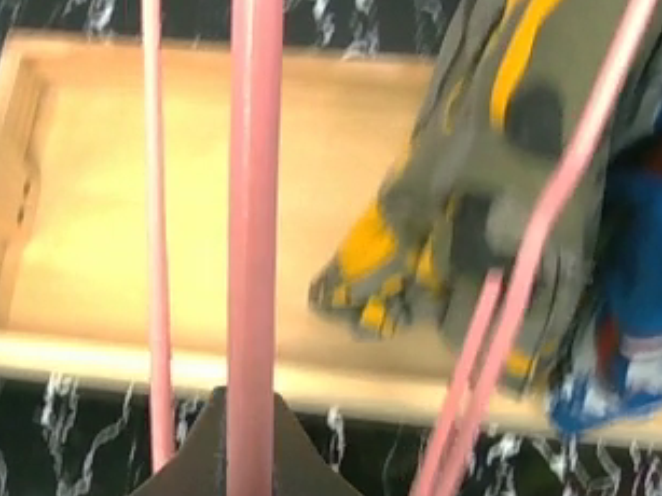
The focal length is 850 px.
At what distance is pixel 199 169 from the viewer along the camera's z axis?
0.614 m

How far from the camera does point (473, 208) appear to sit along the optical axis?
0.233 metres

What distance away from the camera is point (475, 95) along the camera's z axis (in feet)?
0.951

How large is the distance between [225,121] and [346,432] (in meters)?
0.242

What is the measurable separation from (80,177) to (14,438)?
0.194m

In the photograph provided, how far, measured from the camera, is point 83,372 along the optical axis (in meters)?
0.520

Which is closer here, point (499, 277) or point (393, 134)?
point (499, 277)

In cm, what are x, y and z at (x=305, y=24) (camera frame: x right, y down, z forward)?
(-2.1, -17.1, 66.3)

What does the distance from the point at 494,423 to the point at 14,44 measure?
42.3cm

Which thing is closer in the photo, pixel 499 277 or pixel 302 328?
pixel 499 277

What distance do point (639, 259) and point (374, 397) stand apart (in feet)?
0.888

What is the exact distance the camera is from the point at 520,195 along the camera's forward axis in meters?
0.225

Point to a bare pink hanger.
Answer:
(253, 98)

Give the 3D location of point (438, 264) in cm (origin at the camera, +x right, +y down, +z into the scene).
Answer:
(3.1, 0.5, 24.8)

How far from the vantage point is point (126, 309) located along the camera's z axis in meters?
0.579

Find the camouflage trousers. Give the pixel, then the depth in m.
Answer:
[529, 121], 0.241 m

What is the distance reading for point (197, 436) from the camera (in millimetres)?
115

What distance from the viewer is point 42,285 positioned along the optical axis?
0.585 meters

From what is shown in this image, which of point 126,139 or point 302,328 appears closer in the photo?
point 302,328
